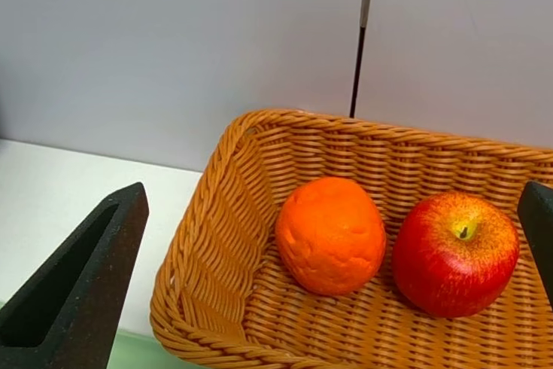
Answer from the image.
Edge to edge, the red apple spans 7.1 cm.
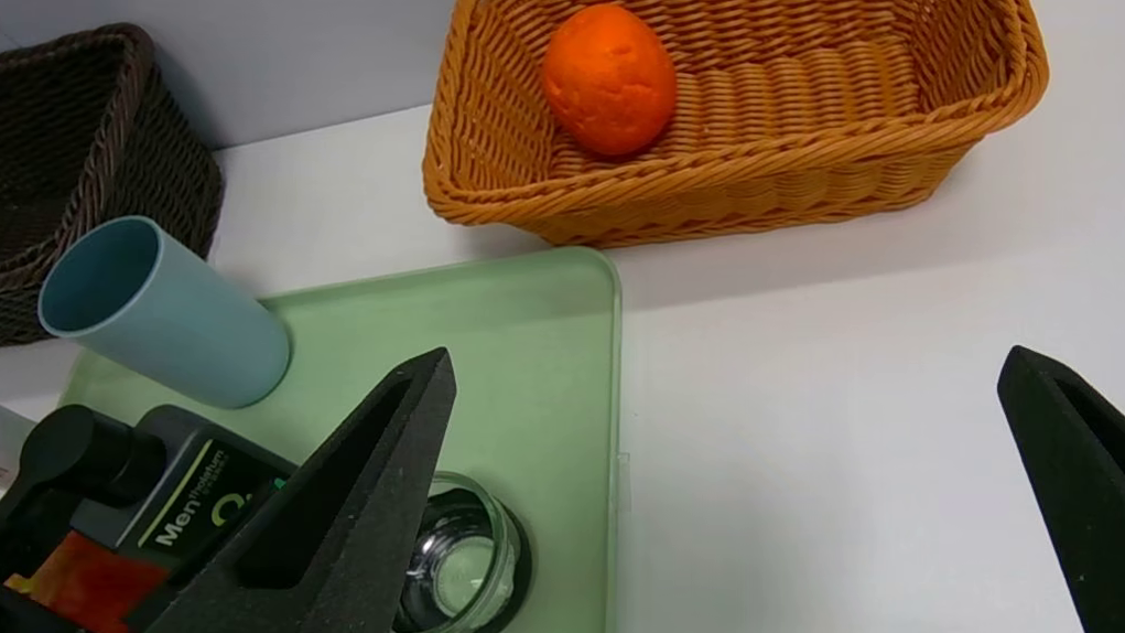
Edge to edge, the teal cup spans 6.8 cm.
